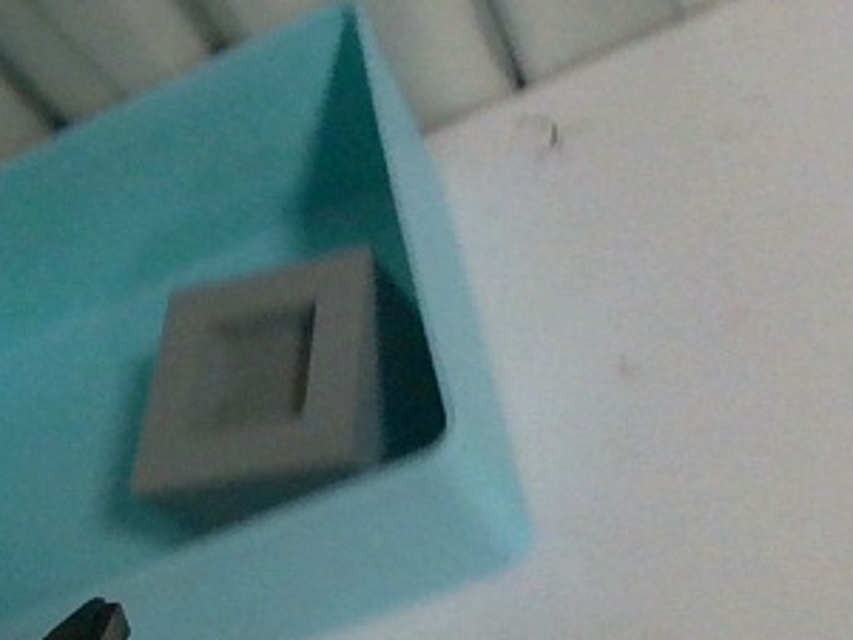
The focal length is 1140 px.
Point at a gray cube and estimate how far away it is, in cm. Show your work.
Position in the image: (265, 396)
Edges: (144, 422), (378, 362)
Span in the image = sqrt((378 - 144)**2 + (422 - 362)**2) = 242 px
Physical span ~ 9.2 cm
Depth = focal length * physical span / span in the image = 1140 * 9.2 / 242 = 43.3 cm
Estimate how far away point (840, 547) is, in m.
0.389
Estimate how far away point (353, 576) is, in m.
0.398
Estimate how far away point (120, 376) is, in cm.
56.1
